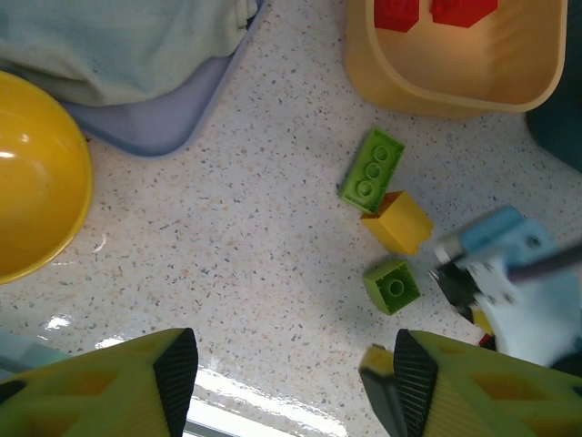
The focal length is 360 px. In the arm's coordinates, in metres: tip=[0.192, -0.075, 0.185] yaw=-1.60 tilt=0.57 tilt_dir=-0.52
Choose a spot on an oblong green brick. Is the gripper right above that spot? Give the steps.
Oblong green brick: pixel (372, 170)
Where the gripper would land: (227, 269)
Error right in the image ≈ 0.114 m
Error up in the image ≈ 0.077 m
Image right, in the arm's axes = (cos(yaw), sin(yaw)) = (cos(-1.60), sin(-1.60)) = (-0.029, -1.000)
Image up, in the arm's axes = (-sin(yaw), cos(yaw)) = (1.000, -0.029)
Move = error right × image right + error up × image up = 0.114 × (-0.029, -1.000) + 0.077 × (1.000, -0.029) = (0.074, -0.116) m
New position = tip + move = (0.192, -0.075) + (0.074, -0.116) = (0.266, -0.191) m
Length of the move = √(0.074² + (-0.116)²) = 0.138 m
Lined up (within 0.02 m)? 0.138 ≥ 0.02, so no
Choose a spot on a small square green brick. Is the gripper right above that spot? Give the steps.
Small square green brick: pixel (392, 287)
Where the gripper would land: (227, 269)
Error right in the image ≈ 0.130 m
Error up in the image ≈ -0.016 m
Image right, in the arm's axes = (cos(yaw), sin(yaw)) = (cos(-1.60), sin(-1.60)) = (-0.029, -1.000)
Image up, in the arm's axes = (-sin(yaw), cos(yaw)) = (1.000, -0.029)
Move = error right × image right + error up × image up = 0.130 × (-0.029, -1.000) + (-0.016) × (1.000, -0.029) = (-0.020, -0.130) m
New position = tip + move = (0.192, -0.075) + (-0.020, -0.130) = (0.172, -0.205) m
Length of the move = √((-0.020)² + (-0.130)²) = 0.132 m
Lined up (within 0.02 m)? 0.132 ≥ 0.02, so no
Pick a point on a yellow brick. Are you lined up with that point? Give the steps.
Yellow brick: pixel (397, 221)
Where the gripper would land: (227, 269)
Error right in the image ≈ 0.122 m
Error up in the image ≈ 0.036 m
Image right, in the arm's axes = (cos(yaw), sin(yaw)) = (cos(-1.60), sin(-1.60)) = (-0.029, -1.000)
Image up, in the arm's axes = (-sin(yaw), cos(yaw)) = (1.000, -0.029)
Move = error right × image right + error up × image up = 0.122 × (-0.029, -1.000) + 0.036 × (1.000, -0.029) = (0.032, -0.123) m
New position = tip + move = (0.192, -0.075) + (0.032, -0.123) = (0.224, -0.198) m
Length of the move = √(0.032² + (-0.123)²) = 0.127 m
Lined up (within 0.02 m)? 0.127 ≥ 0.02, so no
